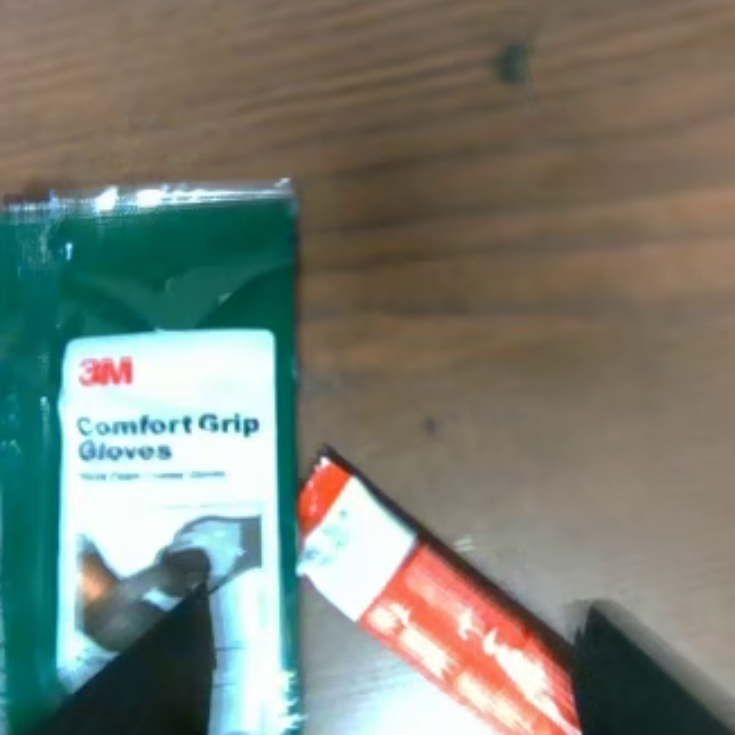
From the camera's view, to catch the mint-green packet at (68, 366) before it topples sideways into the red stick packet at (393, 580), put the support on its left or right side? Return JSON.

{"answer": "right"}

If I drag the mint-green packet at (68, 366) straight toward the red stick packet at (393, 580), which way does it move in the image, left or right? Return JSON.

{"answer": "right"}

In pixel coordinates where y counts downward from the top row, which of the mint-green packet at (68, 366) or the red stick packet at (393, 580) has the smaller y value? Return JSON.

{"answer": "the mint-green packet"}

